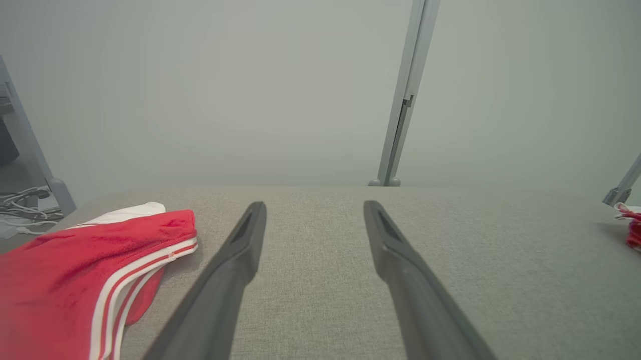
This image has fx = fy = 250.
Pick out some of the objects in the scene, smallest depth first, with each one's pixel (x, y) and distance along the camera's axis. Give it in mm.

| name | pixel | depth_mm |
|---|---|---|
| red white fabric item | [72, 293] | 188 |
| grey metal pole | [423, 14] | 592 |

